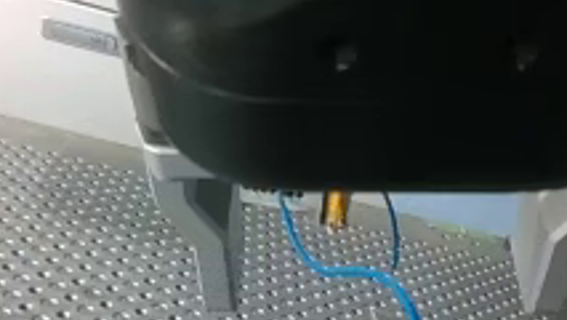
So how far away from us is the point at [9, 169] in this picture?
62.0 cm.
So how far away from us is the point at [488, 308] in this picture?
61.0 cm.
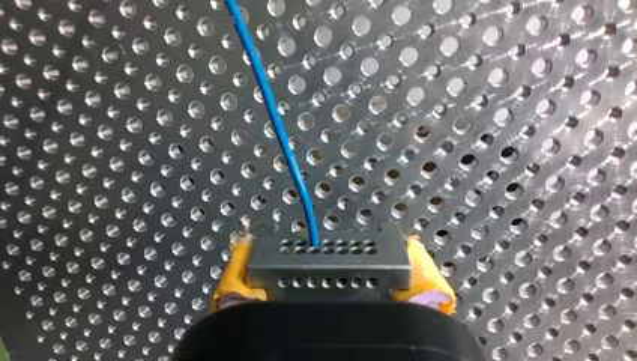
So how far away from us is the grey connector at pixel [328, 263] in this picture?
11.0 cm.
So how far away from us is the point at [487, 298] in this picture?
26.4 cm.
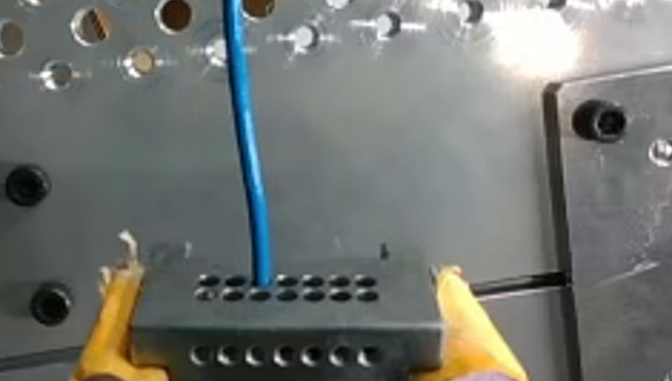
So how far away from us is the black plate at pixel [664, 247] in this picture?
22.4 cm.
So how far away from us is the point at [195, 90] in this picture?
20.6 cm.
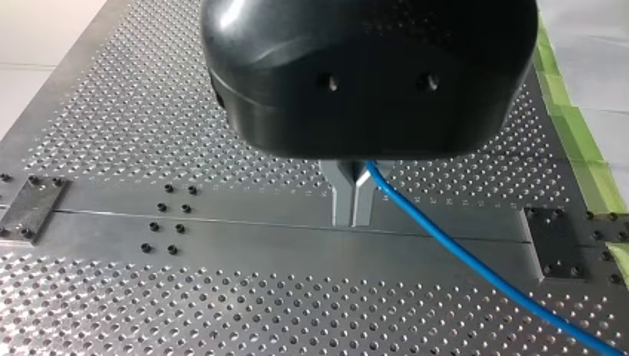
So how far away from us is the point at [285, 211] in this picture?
55.7 cm.
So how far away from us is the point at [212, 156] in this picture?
61.7 cm.
